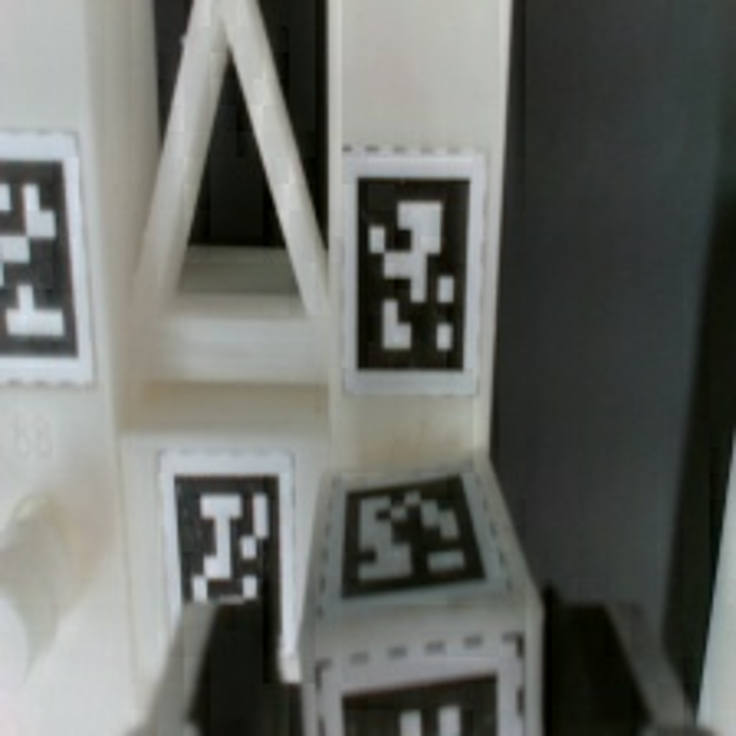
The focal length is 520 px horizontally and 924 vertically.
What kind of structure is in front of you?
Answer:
A white structure with printed marker tags
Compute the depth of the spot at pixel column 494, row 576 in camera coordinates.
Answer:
68 mm
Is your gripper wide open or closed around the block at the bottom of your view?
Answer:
My gripper's fingers are apart, on either side of the white block.
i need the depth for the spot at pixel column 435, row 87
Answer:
93 mm
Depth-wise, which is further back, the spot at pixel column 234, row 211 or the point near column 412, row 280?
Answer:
the spot at pixel column 234, row 211
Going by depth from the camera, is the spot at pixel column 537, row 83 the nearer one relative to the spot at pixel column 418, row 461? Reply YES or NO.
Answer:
NO
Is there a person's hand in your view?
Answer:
No, there is no hand in view.
